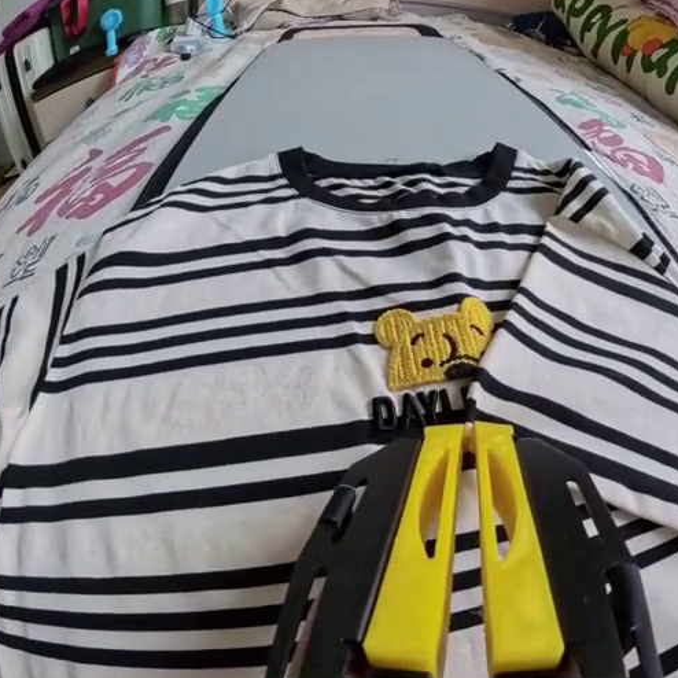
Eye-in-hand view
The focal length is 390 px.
> How far back from the lens is the surface at 546,331?
24.3 cm, roughly.
> Quick one: depth of the surface at 170,472?
I'd estimate 21.4 cm.
> Report the depth value at the surface at 677,651.
The depth is 10.2 cm.
> Does the surface at 658,542 appear deeper in the image than the surface at 312,667? (Y/N)
Y.
